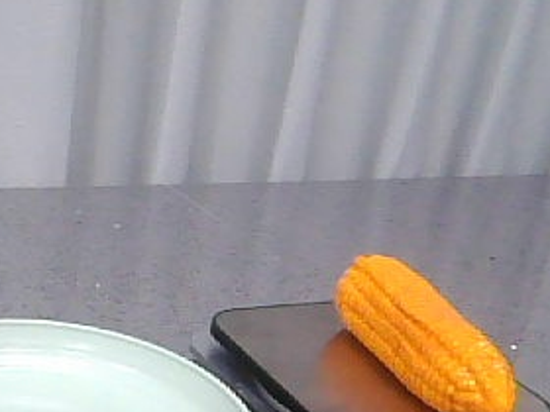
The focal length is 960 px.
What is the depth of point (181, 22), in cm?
77.4
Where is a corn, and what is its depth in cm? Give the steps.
Pixel: (452, 367)
Opposite edges: (396, 373), (457, 312)
Size in the image = √((457 − 396)² + (373 − 312)²) = 86 px
Actual size ≈ 4.4 cm
Distance from the camera = focal length × actual size ÷ size in the image = 960 × 4.4 ÷ 86 = 49.1 cm
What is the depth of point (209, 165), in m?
0.870
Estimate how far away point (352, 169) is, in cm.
92.9
